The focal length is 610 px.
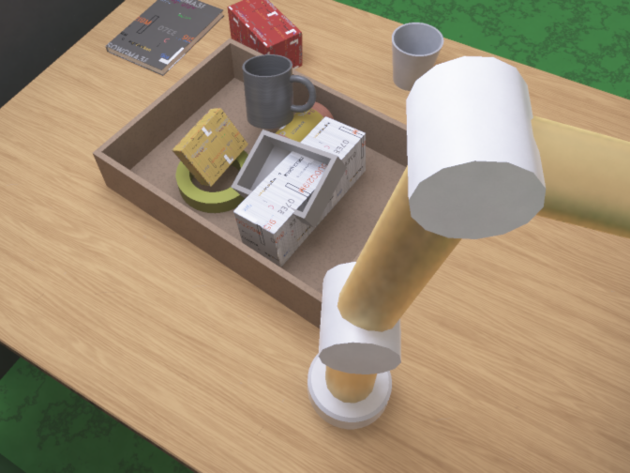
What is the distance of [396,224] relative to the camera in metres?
0.41

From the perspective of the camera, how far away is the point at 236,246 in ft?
2.47

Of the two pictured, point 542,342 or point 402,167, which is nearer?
point 542,342

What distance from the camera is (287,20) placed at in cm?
100.3

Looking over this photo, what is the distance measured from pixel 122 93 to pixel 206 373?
1.718 ft

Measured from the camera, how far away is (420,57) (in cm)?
94.3

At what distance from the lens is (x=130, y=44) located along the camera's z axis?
1.05 metres

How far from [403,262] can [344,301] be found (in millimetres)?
108

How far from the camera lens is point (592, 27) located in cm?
214.6

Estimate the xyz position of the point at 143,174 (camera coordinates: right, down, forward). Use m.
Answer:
(-0.259, -0.095, 0.908)

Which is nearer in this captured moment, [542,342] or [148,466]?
[542,342]

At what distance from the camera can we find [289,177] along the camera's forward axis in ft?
2.65

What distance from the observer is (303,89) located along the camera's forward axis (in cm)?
93.7

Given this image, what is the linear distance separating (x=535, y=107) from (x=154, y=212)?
62.3 centimetres

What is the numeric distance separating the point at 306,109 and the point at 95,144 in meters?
0.34

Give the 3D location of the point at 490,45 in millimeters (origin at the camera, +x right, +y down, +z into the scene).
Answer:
(591, -643, 2092)

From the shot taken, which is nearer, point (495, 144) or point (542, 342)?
point (495, 144)
